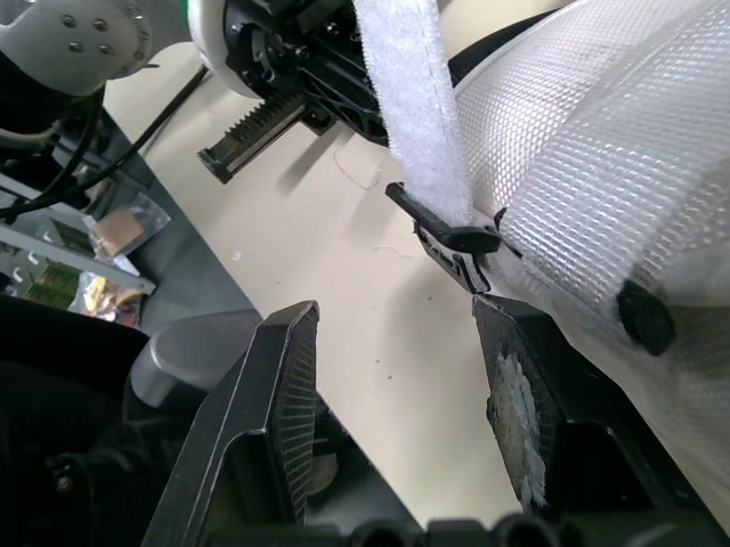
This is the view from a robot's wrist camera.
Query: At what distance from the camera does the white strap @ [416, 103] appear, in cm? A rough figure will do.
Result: 9 cm
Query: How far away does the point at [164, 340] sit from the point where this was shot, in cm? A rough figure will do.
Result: 37 cm
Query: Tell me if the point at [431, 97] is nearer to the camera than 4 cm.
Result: No
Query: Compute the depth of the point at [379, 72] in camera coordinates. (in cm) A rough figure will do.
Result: 9 cm
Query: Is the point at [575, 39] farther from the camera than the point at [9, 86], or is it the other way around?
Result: The point at [9, 86]
